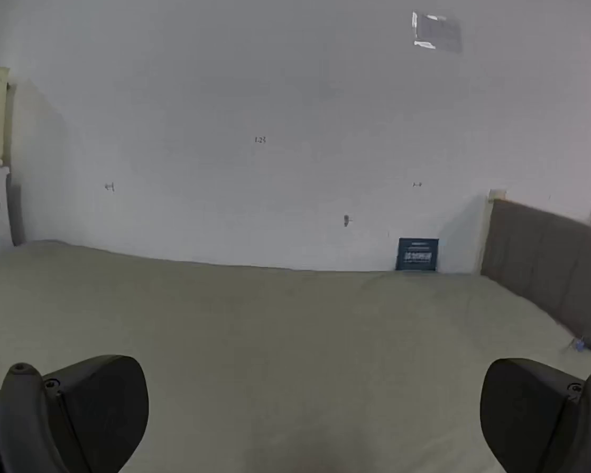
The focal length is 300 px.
### Can you tell me whether point column 547, row 240 or point column 137, row 30 is closer to the camera?
point column 547, row 240

### Can you tell me whether point column 362, row 68 or point column 197, row 333 is closer to the camera?
point column 197, row 333

### Please give distance of point column 91, row 238 from point column 197, row 333.
approximately 84.7 cm

